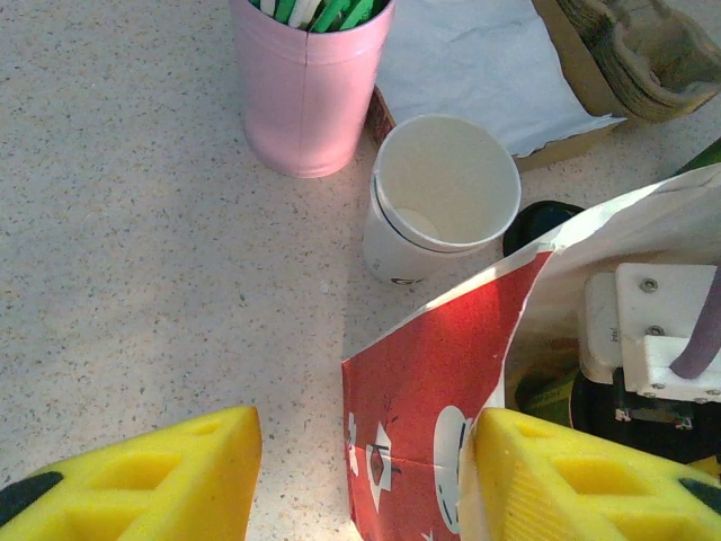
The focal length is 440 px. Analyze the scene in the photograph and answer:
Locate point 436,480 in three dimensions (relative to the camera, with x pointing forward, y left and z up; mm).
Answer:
(115, -20, -56)

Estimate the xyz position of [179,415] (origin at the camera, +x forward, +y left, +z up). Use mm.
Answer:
(307, 127, -102)

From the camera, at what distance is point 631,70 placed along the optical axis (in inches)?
15.31

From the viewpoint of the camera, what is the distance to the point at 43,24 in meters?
0.388

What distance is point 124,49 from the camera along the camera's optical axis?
1.292 ft

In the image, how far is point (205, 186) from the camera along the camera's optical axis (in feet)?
1.195

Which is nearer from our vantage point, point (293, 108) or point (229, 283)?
point (293, 108)

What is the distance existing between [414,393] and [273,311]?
222 mm

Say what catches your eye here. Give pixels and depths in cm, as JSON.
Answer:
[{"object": "paper bag", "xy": [428, 406], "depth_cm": 12.2}, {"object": "table", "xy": [136, 247], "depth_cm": 33.9}, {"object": "takeout coffee", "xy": [445, 197], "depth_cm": 32.3}]

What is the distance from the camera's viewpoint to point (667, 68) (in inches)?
17.32

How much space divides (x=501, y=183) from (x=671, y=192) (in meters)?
0.167

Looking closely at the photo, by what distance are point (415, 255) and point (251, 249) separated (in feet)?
0.484

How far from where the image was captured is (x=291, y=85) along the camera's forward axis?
0.902ft

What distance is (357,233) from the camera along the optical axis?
14.67 inches

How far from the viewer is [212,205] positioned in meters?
0.360

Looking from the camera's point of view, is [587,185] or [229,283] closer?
[229,283]

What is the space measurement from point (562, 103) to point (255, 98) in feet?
0.968

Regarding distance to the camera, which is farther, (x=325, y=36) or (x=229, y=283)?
(x=229, y=283)
